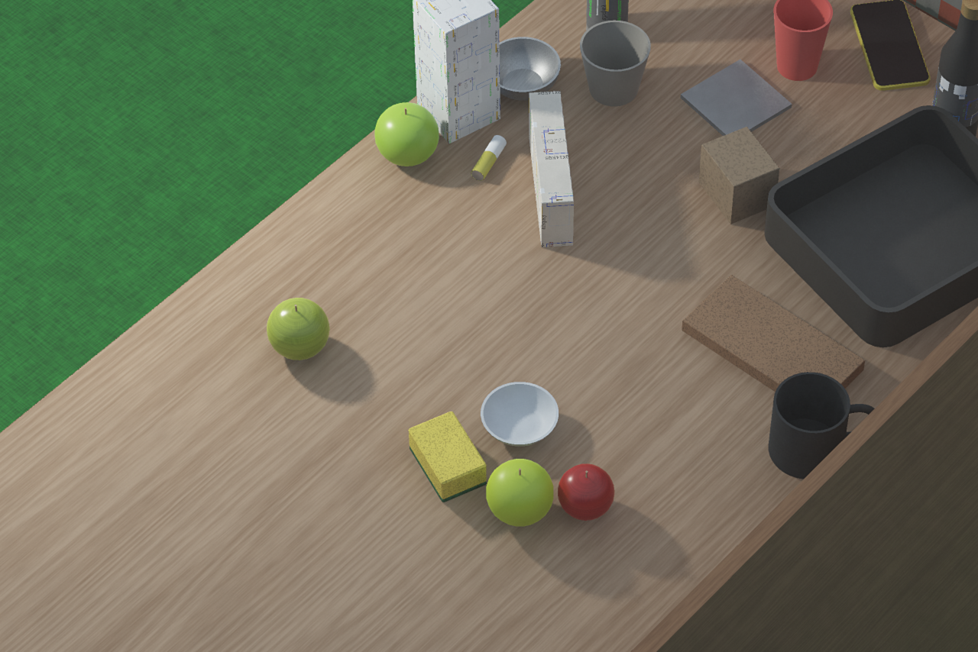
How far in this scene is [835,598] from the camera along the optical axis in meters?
3.270

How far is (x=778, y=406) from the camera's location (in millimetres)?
3167

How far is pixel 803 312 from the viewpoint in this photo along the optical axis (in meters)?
3.317

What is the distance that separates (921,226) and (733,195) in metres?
0.238

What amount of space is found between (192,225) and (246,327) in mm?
1357

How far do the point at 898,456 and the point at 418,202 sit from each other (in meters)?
0.686

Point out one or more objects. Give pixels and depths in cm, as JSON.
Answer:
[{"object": "battery", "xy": [488, 157], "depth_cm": 345.3}, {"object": "mug", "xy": [808, 421], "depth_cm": 321.2}]

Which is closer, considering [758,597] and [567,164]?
[758,597]

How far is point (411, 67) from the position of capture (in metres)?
4.864

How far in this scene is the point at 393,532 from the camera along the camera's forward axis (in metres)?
3.127

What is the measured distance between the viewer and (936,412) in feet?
10.438

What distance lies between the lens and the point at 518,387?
10.581 ft

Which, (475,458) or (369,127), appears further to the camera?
(369,127)

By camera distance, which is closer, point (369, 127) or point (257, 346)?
point (257, 346)

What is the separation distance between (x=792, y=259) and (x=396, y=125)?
513 mm

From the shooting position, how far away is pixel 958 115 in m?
3.428

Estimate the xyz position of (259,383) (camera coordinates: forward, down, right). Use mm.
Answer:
(3260, 68, -269)

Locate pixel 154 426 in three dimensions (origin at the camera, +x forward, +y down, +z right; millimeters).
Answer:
(3223, 117, -388)
